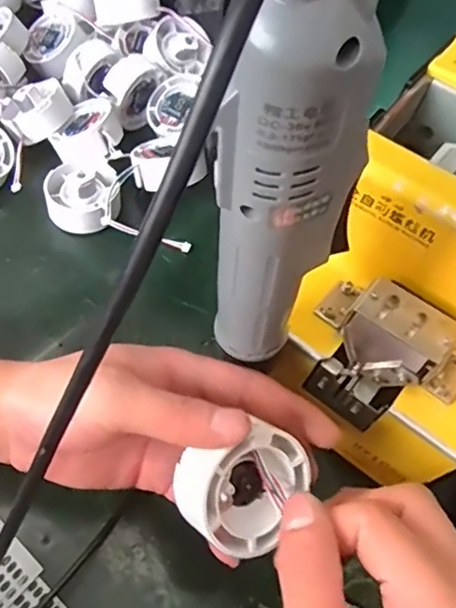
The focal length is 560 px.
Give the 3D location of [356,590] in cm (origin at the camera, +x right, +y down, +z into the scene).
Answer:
(4.8, 11.2, 23.0)

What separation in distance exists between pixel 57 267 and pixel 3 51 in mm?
193

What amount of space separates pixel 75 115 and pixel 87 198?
3.09 inches

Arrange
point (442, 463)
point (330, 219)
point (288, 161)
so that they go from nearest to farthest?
1. point (288, 161)
2. point (330, 219)
3. point (442, 463)

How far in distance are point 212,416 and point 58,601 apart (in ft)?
0.456

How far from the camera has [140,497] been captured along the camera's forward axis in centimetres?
30.6

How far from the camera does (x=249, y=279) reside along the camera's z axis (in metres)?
0.207

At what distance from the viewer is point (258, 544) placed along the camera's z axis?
0.238m

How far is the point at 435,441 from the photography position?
27.2 centimetres

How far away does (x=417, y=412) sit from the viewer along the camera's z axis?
27.6cm

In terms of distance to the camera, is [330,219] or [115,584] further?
[115,584]

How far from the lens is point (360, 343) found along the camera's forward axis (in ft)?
0.932

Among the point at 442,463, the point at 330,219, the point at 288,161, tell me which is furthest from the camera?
the point at 442,463

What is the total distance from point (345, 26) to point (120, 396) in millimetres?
149

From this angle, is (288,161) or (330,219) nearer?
(288,161)

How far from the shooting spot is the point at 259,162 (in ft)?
0.516

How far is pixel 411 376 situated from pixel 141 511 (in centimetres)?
15.6

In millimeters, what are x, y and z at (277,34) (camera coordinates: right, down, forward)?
(11, -62, 130)

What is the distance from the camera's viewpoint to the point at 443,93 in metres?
0.309

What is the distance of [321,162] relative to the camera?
0.521 ft

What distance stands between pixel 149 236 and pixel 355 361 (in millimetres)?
189

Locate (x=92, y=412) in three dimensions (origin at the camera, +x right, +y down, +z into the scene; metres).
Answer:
(-0.054, 0.043, 0.216)
